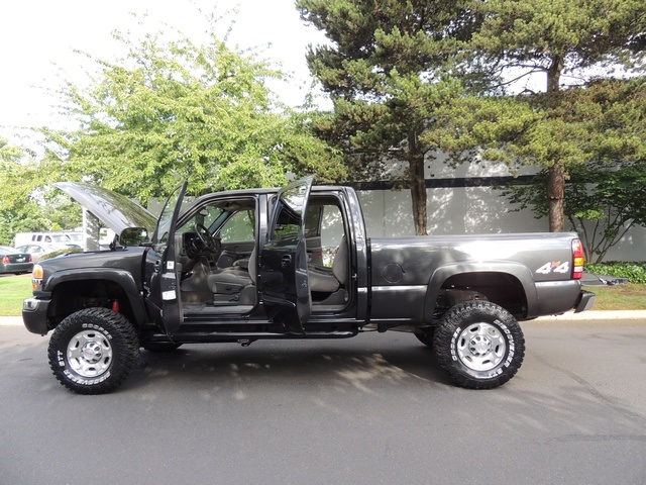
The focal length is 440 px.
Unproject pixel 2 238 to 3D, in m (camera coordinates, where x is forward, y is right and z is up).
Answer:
(42.34, -30.56, 0.34)

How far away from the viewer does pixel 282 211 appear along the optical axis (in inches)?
169

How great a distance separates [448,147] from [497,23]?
285 centimetres

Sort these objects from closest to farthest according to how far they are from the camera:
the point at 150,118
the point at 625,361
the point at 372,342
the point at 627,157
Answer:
the point at 625,361
the point at 372,342
the point at 627,157
the point at 150,118

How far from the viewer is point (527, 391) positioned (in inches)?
166

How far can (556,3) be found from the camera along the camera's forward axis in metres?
8.95

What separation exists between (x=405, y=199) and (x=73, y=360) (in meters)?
12.0

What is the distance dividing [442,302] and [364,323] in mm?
1034

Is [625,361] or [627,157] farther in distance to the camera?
[627,157]

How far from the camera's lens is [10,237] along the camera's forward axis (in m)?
43.4

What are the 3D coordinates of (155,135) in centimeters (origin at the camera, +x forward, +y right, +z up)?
(1002, -377, 240)

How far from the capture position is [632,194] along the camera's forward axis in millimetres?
11742

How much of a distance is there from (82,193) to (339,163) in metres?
7.59

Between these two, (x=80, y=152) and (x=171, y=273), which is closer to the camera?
(x=171, y=273)

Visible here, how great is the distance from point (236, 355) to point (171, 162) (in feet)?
20.9

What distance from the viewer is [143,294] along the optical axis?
432 cm

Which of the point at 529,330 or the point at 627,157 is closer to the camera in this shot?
the point at 529,330

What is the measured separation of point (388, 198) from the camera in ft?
48.8

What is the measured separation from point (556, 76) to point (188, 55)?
9.34 m

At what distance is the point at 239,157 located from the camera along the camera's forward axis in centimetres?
1034

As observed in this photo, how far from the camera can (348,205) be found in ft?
14.9

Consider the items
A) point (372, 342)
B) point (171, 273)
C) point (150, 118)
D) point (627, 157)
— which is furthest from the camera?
point (150, 118)

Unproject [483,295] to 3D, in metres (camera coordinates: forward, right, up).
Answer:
(4.83, 1.75, -0.58)
